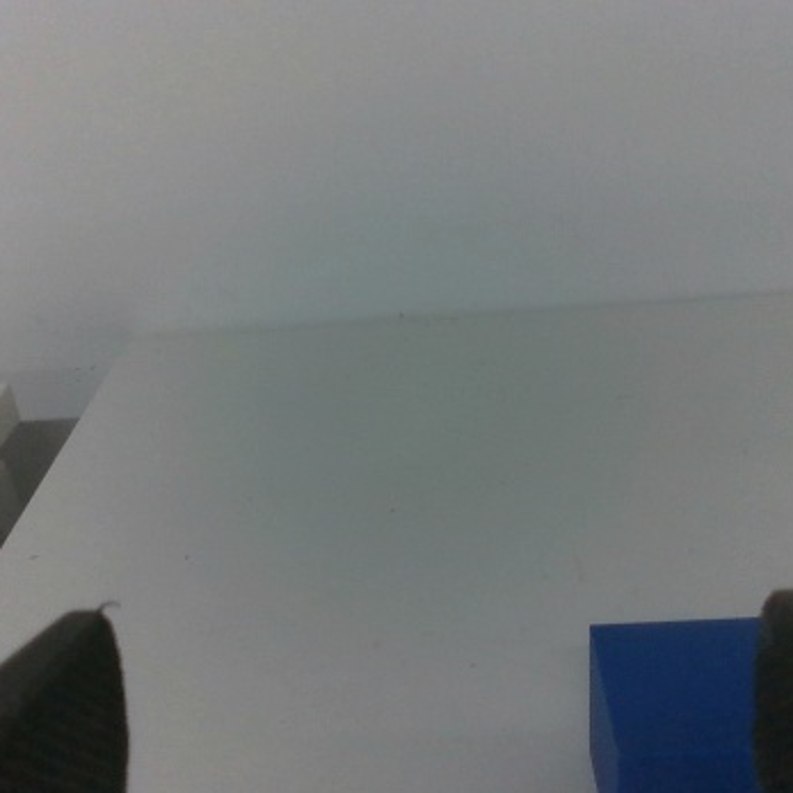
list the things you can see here blue block, white tabletop, pale wall, two dark gripper fingers
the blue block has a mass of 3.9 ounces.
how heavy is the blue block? 3.9 ounces
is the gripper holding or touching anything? it doesn't look like it's holding anything, though the right finger overlaps the blue block in view.
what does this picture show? a plain white surface against a pale wall, with a blue block near the bottom right and dark gripper fingers at the lower edges.
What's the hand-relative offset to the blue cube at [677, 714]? 0.068m right, then 0.101m down, then 0.127m forward
